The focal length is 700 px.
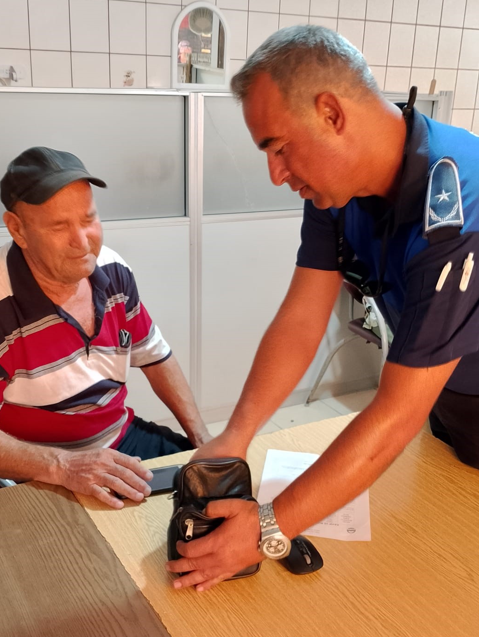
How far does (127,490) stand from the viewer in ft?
4.10

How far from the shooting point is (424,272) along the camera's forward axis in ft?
3.47

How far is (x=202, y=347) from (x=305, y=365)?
5.65ft

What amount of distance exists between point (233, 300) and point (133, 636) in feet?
7.45

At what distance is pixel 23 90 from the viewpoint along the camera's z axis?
2.57m

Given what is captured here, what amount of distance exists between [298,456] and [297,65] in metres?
0.76

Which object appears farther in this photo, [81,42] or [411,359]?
[81,42]

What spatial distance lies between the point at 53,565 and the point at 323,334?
709 millimetres

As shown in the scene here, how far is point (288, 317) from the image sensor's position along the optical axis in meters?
1.46

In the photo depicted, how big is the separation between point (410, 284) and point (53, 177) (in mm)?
819

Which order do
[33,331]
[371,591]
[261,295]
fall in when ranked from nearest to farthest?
[371,591] < [33,331] < [261,295]

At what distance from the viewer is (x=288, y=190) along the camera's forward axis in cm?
324

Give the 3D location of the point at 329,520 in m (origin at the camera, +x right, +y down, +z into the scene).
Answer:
(0.16, 0.36, 1.22)

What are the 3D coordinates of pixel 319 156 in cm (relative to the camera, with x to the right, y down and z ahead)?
(13, -26, 114)

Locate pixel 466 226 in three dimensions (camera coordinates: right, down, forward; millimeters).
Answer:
(341, -138, 1043)

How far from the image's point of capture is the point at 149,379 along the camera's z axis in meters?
1.88

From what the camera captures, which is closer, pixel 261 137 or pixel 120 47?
pixel 261 137

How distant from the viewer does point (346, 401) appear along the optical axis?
11.5ft

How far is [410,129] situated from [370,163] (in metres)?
0.09

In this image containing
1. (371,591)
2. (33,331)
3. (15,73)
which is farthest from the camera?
(15,73)

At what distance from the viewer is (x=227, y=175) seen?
3.07 metres

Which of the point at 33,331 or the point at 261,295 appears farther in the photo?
the point at 261,295

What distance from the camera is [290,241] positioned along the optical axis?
10.5 ft
